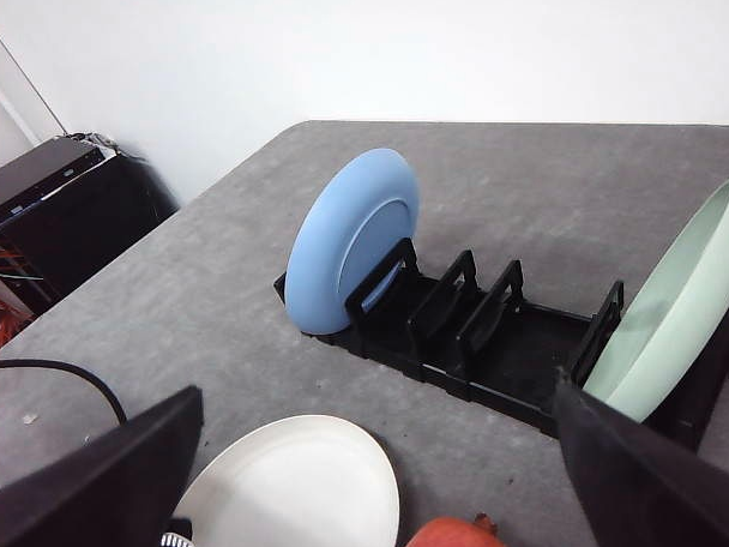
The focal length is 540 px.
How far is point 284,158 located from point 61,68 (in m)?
1.06

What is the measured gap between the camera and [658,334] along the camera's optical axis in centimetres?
27.2

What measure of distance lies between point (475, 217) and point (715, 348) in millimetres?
358

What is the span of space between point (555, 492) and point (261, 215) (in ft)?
2.06

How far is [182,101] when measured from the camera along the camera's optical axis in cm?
135.9

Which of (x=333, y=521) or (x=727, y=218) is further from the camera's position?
(x=333, y=521)

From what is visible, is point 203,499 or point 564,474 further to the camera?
point 203,499

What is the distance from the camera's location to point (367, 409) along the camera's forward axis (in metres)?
0.51

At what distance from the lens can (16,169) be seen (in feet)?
5.70

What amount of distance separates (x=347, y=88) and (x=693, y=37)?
1.863 ft

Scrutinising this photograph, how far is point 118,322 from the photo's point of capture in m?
0.77

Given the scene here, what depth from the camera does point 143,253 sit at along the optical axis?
90.9cm

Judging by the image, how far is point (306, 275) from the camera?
46.5 centimetres

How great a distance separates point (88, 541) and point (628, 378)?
0.883 ft

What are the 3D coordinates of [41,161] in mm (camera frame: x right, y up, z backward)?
(-1002, 348, -1719)

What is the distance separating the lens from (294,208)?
86.1cm

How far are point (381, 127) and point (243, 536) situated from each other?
72.7 cm

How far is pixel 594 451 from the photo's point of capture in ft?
0.34

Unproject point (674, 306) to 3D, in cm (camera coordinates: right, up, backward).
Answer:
(15.7, -1.7, -27.1)

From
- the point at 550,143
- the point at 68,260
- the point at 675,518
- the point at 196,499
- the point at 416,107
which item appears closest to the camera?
the point at 675,518

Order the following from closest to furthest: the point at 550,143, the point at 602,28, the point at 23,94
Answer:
the point at 602,28, the point at 550,143, the point at 23,94

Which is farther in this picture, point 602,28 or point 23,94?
point 23,94

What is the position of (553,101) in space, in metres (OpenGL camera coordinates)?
(0.271, 0.247, -0.772)
